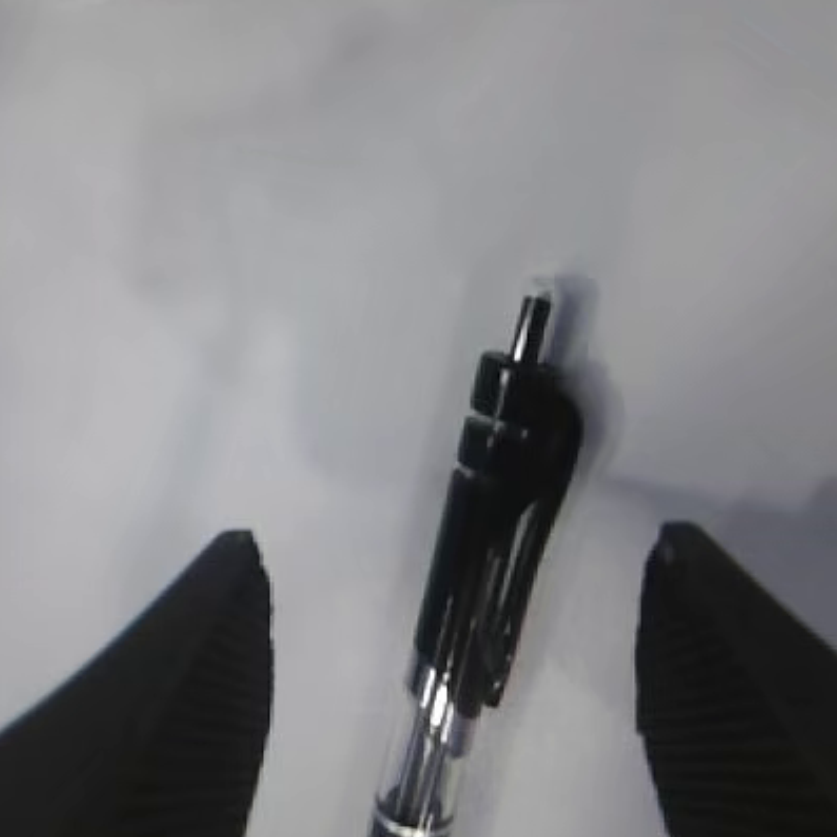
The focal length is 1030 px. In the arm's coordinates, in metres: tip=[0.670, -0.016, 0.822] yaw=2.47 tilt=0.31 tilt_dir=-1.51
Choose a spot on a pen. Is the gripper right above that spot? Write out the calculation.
Pen: at (521, 431)
Going straight down, the gripper lands at: (474, 500)
Offset right in the image ≈ 0.006 m
Offset up in the image ≈ 0.010 m
Image right, in the arm's axes = (cos(yaw), sin(yaw)) = (cos(2.47), sin(2.47)) = (-0.783, 0.622)
Image up, in the arm's axes = (-sin(yaw), cos(yaw)) = (-0.622, -0.783)
Move = offset right × image right + offset up × image up = 0.006 × (-0.783, 0.622) + 0.010 × (-0.622, -0.783) = (-0.011, -0.004) m
Target = tip + move = (0.670, -0.016) + (-0.011, -0.004) = (0.659, -0.020) m
Length of the move = √((-0.011)² + (-0.004)²) = 0.012 m
Lined up (within 0.02 m)? 0.012 < 0.02, so yes
